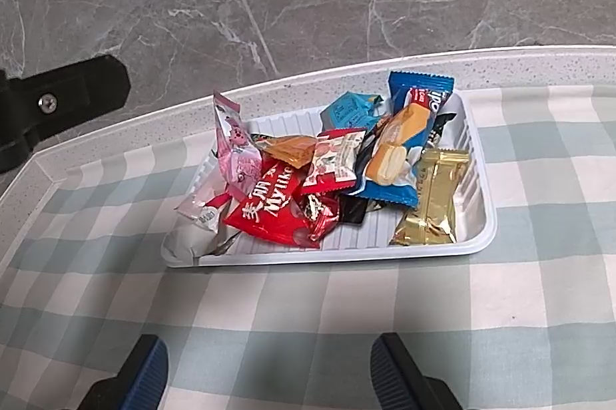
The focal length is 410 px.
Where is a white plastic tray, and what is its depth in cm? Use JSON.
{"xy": [475, 211], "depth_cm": 27.1}
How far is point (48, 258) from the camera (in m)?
0.466
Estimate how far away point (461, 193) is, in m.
0.293
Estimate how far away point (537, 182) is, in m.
0.277
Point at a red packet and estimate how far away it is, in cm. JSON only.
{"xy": [268, 215], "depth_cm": 30.9}
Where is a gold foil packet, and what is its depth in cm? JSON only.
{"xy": [427, 223], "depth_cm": 28.0}
